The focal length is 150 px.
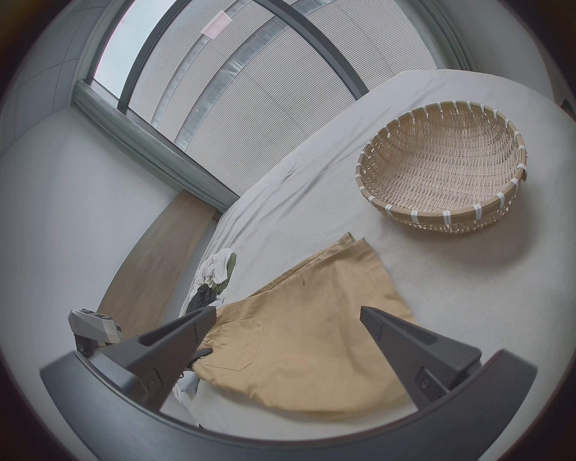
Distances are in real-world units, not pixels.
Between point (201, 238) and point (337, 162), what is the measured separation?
124.9 centimetres

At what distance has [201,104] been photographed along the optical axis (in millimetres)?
909

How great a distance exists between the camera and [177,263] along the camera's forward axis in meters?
0.973

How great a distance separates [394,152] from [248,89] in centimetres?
115.9

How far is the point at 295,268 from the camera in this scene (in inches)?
12.77

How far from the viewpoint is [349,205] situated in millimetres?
324

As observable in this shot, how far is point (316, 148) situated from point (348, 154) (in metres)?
0.305

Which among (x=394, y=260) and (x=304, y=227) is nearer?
(x=394, y=260)

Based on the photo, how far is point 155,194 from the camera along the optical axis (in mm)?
1094

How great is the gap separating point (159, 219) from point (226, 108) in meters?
1.010

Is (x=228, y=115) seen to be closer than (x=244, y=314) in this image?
No

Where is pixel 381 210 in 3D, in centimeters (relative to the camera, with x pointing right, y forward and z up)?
(12.0, 17.9, 2.7)

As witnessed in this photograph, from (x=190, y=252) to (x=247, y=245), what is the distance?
2.501 feet

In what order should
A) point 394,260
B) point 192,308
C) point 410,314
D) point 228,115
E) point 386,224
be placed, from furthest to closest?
point 228,115
point 192,308
point 386,224
point 394,260
point 410,314

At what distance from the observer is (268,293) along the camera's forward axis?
0.324m

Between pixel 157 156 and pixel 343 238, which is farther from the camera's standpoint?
pixel 157 156

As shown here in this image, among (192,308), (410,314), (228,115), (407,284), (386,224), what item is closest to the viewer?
(410,314)

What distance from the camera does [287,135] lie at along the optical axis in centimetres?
107.8

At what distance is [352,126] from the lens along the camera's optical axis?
56.1 centimetres

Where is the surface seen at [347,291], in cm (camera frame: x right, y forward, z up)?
(8.8, 20.9, -8.8)

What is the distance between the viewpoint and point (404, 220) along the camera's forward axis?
0.153 m

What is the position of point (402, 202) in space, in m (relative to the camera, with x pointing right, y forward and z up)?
(0.196, 0.225, 0.049)

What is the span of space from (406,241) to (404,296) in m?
0.078
